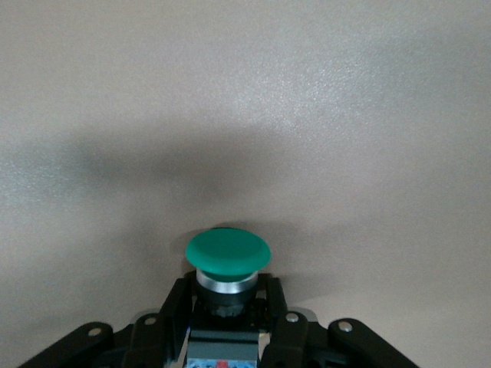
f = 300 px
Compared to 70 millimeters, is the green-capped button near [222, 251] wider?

no

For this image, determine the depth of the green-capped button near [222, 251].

I'd estimate 13.1 centimeters.

